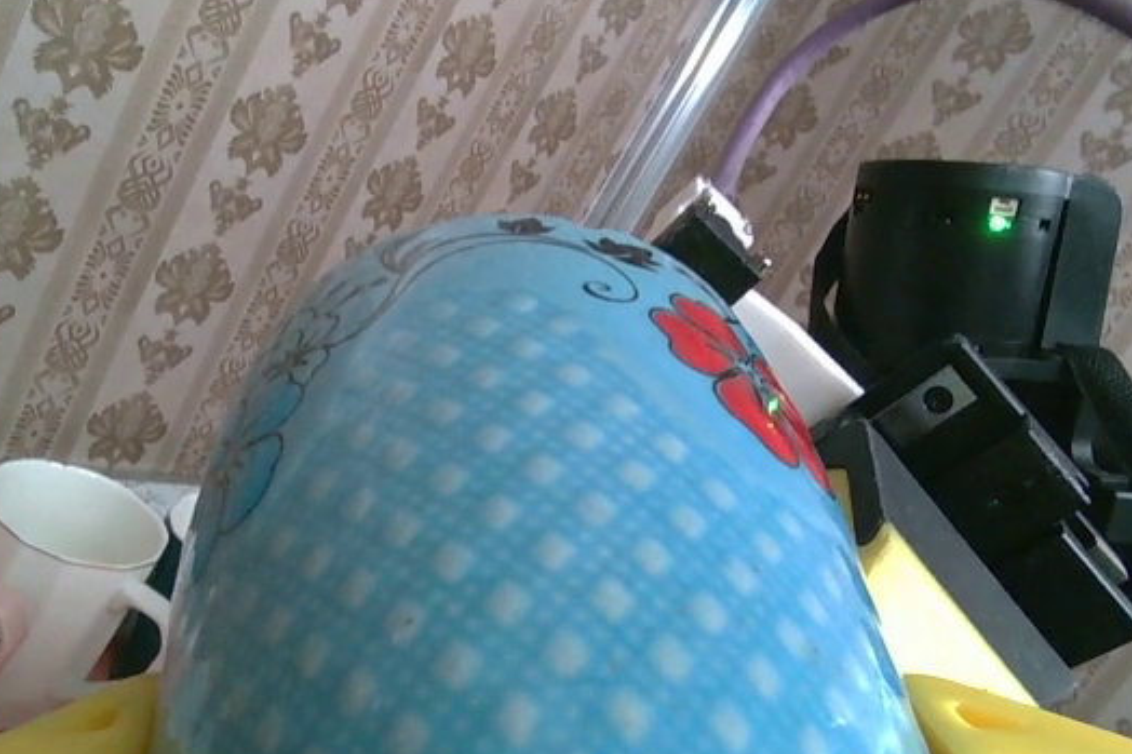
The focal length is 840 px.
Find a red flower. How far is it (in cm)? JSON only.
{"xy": [705, 342], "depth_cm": 8.9}
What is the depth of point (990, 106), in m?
0.743
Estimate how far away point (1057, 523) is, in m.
0.165
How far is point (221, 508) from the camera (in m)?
0.081
